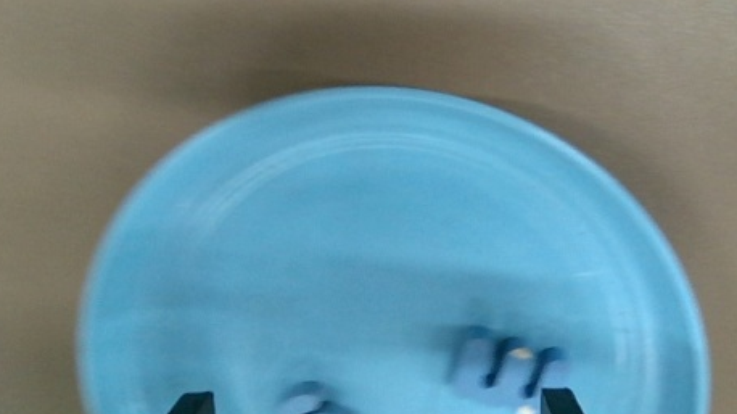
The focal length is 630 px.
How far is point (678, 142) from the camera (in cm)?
19.1
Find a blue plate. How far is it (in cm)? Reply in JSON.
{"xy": [303, 227], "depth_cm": 20.5}
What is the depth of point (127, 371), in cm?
20.7
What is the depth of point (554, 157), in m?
0.18
